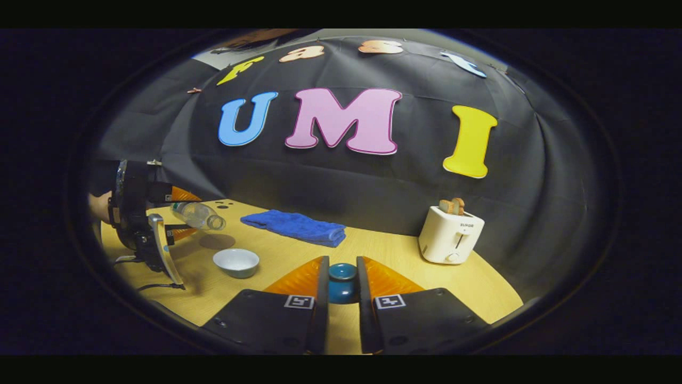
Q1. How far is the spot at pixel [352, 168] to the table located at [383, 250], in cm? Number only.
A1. 30.1

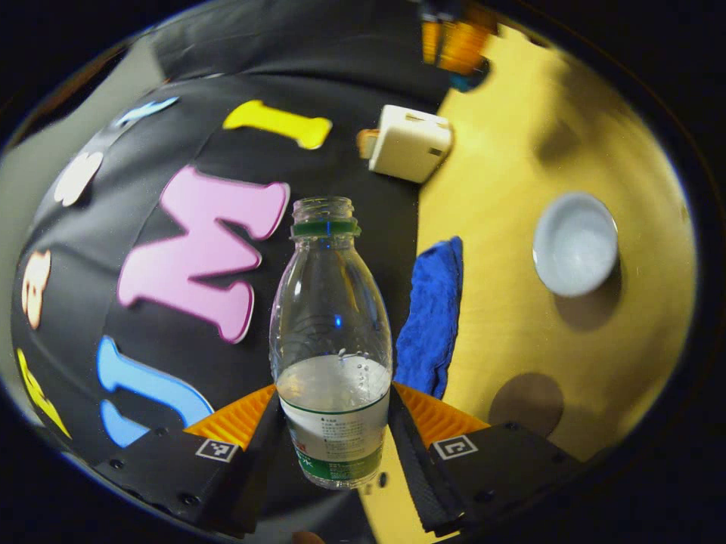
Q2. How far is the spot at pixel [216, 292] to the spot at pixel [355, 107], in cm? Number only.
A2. 73.0

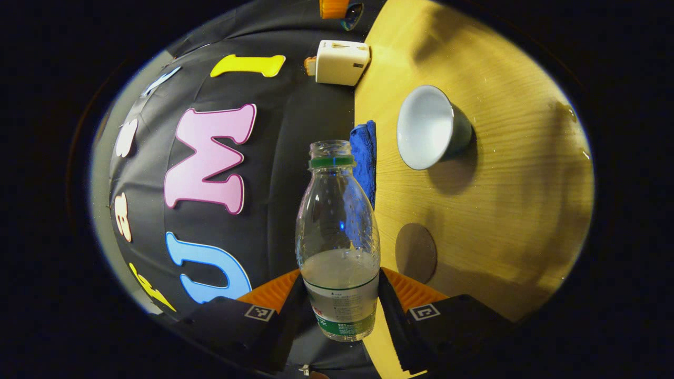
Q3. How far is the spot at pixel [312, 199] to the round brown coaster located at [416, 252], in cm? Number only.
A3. 13.0

